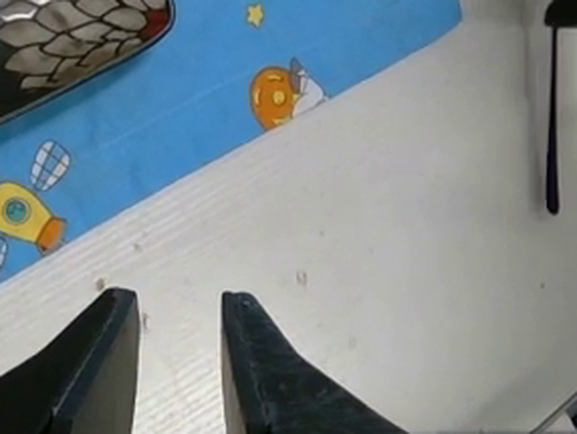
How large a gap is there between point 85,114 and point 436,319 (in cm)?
23.2

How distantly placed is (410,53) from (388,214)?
0.308ft

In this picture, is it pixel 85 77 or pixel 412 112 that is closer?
pixel 85 77

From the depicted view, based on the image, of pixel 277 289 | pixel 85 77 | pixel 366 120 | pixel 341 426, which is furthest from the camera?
pixel 366 120

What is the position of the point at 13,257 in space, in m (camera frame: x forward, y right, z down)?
(0.327, -0.118, 0.017)

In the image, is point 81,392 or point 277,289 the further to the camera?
point 277,289

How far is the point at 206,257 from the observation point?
14.97 inches

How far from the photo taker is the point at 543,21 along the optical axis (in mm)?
522

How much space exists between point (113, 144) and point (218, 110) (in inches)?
2.29

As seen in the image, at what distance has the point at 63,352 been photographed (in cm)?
10.7

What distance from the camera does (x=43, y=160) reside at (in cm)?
33.7

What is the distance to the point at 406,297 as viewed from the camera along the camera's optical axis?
44.8 centimetres

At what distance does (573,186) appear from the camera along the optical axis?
529mm

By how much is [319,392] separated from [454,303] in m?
0.39

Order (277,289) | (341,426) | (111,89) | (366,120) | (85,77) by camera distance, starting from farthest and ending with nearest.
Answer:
(366,120)
(277,289)
(111,89)
(85,77)
(341,426)

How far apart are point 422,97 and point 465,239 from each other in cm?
8.6

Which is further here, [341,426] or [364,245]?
[364,245]

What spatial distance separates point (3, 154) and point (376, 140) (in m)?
0.20

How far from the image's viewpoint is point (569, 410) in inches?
20.34

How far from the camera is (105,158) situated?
0.35 meters

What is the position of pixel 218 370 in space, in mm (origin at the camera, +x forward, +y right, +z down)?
(381, -34, 74)

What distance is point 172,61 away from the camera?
1.222 feet

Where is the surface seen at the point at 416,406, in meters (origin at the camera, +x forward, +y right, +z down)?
(0.448, 0.070, 0.106)
